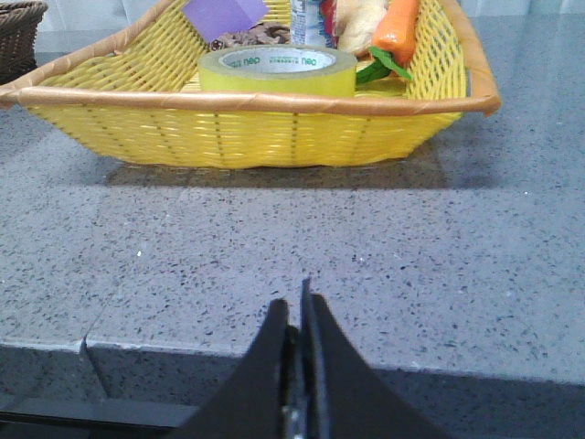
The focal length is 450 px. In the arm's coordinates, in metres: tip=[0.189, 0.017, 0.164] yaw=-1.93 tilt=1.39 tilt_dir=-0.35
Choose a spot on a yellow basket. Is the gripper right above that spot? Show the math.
Yellow basket: pixel (247, 133)
Going straight down, the gripper lands: below the image
Gap right in the image ≈ -0.030 m
Gap up in the image ≈ 0.177 m
Image right, in the arm's axes = (cos(yaw), sin(yaw)) = (cos(-1.93), sin(-1.93)) = (-0.352, -0.936)
Image up, in the arm's axes = (-sin(yaw), cos(yaw)) = (0.936, -0.352)
Move = gap right * image right + gap up * image up = -0.030 * (-0.352, -0.936) + 0.177 * (0.936, -0.352) = (0.176, -0.034) m
Target = tip + move = (0.189, 0.017) + (0.176, -0.034) = (0.365, -0.017) m
Distance to move = sqrt(0.176^2 + (-0.034)^2) = 0.179 m
Lined up (within 0.02 m)? 0.179 >= 0.02, so no
